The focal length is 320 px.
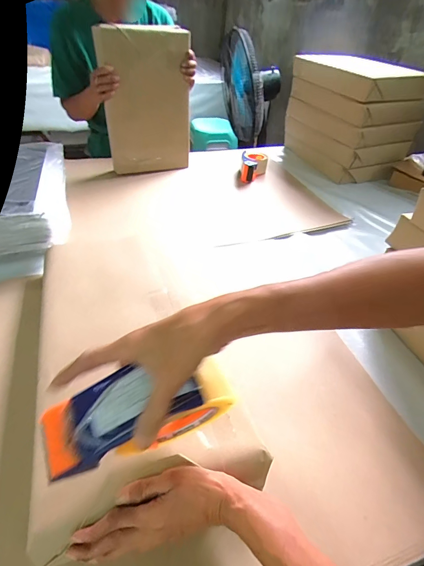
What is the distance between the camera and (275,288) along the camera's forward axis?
0.849 ft

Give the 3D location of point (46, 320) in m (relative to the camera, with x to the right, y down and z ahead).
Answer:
(-0.266, 0.060, 0.518)

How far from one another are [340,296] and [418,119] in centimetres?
116.1

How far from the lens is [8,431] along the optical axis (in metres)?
0.456

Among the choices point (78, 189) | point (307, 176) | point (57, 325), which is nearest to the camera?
point (57, 325)

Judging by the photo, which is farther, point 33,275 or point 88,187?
point 88,187

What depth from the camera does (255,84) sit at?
4.949 ft

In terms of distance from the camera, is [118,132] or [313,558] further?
[118,132]

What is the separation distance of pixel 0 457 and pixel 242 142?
1.887 meters

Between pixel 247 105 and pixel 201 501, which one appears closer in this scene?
pixel 201 501

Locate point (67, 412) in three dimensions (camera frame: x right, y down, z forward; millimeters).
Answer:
(-126, 112, 282)

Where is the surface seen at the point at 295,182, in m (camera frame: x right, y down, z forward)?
(0.286, -0.343, 1.109)

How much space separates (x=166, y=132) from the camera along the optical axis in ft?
3.612

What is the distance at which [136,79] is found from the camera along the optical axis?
957mm

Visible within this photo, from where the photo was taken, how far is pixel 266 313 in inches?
10.03

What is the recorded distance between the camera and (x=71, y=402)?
0.287 m

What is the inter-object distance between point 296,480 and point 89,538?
0.250 metres

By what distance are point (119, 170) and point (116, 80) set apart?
292 mm

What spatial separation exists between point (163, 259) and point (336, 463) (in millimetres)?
483

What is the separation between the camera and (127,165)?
3.724 feet

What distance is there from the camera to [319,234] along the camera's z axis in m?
0.874

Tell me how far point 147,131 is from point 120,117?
0.094 metres

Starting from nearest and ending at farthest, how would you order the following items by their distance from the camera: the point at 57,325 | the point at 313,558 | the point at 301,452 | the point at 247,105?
1. the point at 313,558
2. the point at 301,452
3. the point at 57,325
4. the point at 247,105
